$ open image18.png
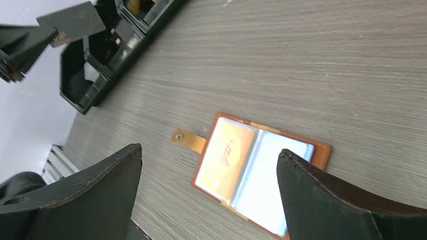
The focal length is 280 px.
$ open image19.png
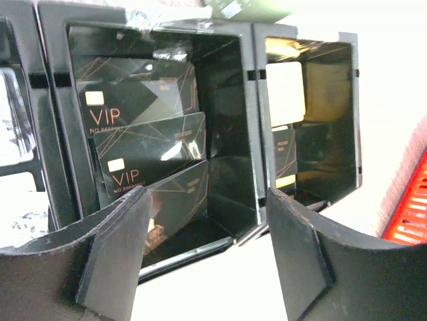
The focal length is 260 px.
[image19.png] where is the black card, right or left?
Left.
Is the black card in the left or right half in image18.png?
Left.
